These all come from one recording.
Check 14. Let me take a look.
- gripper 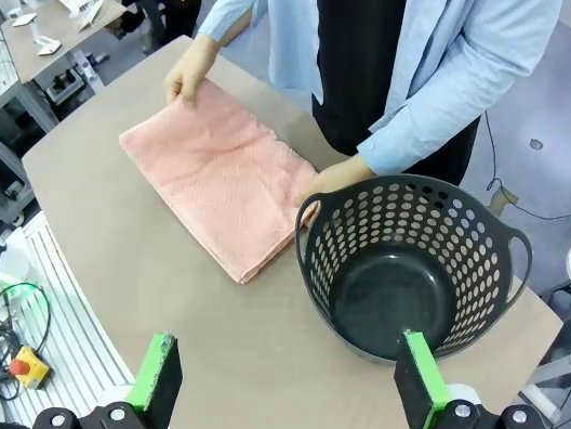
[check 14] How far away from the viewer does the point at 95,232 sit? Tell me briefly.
Around 75 cm.

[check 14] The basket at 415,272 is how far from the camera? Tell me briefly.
About 61 cm.

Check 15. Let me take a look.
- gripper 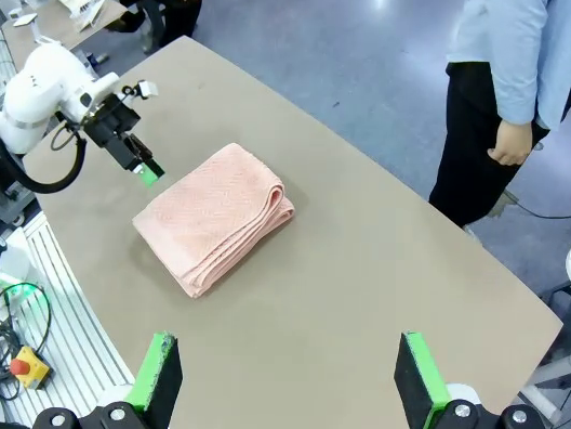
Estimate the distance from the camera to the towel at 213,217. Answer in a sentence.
Its depth is about 67 cm.

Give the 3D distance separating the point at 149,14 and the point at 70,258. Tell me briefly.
203 cm

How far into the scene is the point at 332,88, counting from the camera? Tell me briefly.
211 cm or so.

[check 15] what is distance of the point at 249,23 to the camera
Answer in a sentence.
The point at 249,23 sits about 255 cm away.

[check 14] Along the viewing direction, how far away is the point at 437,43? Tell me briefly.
Depth: 46 cm.

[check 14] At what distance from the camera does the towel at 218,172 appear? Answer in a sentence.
Its depth is about 74 cm.

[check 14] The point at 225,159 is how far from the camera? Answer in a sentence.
I'd estimate 75 cm.

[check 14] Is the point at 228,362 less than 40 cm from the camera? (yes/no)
no

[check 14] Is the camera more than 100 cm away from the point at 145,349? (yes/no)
no

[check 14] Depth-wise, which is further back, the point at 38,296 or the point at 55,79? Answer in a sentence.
The more distant is the point at 55,79.

